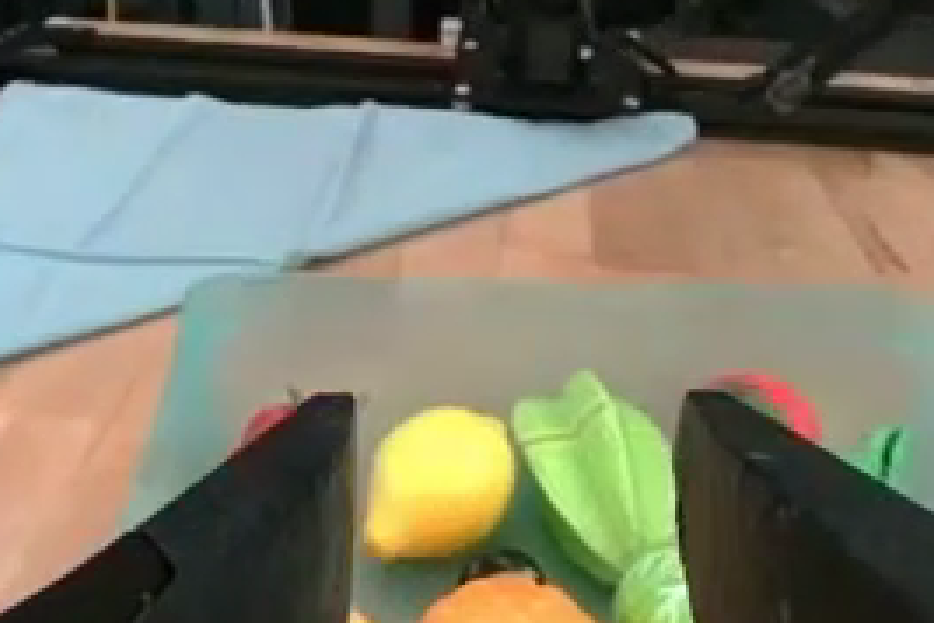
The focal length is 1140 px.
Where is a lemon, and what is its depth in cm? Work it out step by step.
Location: (446, 467)
Endpoints: (439, 407), (439, 554)
Size in the image = 554 - 407 = 147 px
True size ≈ 4.5 cm
Depth = focal length · true size / size in the image = 1140 · 4.5 / 147 = 34.9 cm
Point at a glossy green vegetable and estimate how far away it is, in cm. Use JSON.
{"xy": [592, 442], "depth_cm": 35.0}
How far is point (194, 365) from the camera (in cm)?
34.3
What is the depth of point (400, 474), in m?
0.339
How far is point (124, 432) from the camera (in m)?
0.410
